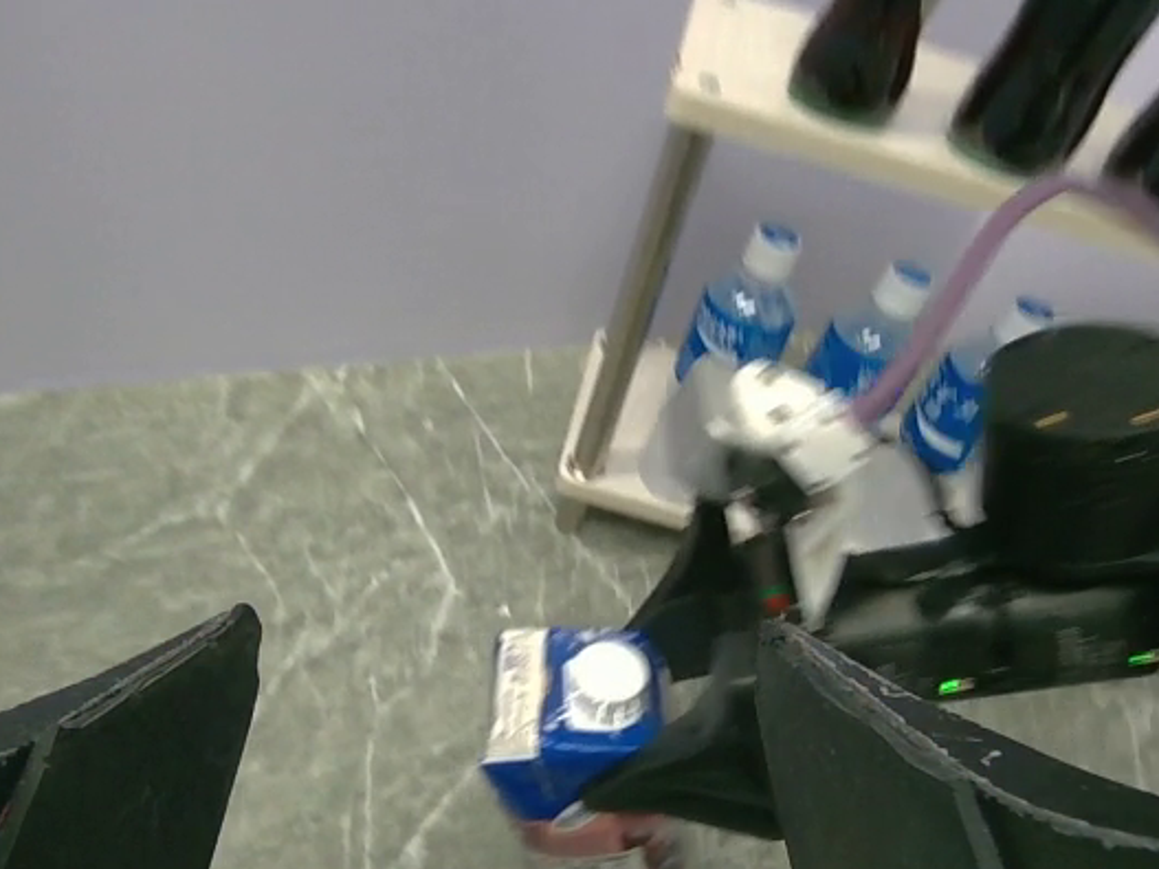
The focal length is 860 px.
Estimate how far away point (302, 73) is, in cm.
59.0
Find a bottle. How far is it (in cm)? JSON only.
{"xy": [1030, 108], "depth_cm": 41.7}
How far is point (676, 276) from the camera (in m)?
0.847
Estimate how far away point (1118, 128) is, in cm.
52.5
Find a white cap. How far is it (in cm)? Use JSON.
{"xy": [902, 291], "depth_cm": 50.8}
